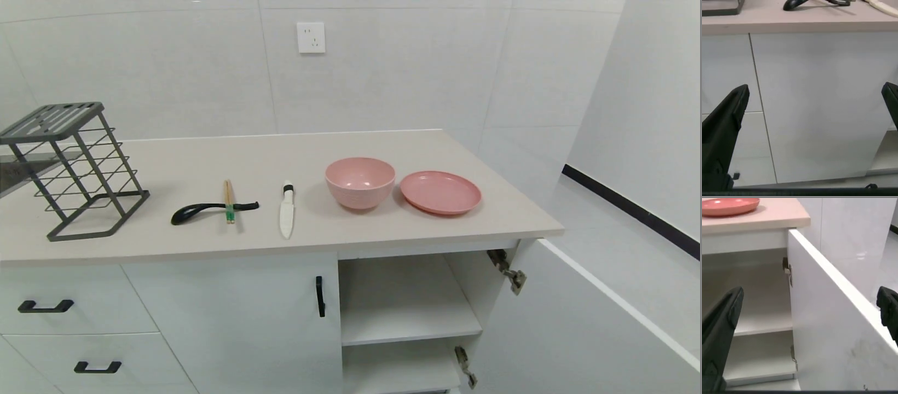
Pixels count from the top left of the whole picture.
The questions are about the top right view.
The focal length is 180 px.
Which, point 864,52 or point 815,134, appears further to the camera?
point 815,134

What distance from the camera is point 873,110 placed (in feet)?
1.69

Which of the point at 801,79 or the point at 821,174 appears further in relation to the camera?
the point at 821,174

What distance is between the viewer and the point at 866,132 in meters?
0.57

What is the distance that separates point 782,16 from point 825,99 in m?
0.23

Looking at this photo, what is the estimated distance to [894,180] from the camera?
868mm

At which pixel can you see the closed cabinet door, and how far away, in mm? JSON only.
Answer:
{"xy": [827, 103], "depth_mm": 482}

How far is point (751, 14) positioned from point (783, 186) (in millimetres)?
757

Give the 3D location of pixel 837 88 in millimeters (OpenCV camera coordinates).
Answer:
(96, -24, 452)

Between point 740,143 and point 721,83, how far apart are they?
0.23 metres

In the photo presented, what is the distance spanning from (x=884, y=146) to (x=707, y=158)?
921mm

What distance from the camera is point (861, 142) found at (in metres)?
0.61

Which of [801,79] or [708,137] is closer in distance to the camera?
[708,137]

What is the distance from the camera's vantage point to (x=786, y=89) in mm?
442

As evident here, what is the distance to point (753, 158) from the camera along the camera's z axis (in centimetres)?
62.5

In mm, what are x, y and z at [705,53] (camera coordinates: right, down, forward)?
(-196, -93, 375)

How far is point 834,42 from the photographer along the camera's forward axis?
372 mm

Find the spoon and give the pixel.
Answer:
[796, 4]

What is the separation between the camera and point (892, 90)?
0.12m
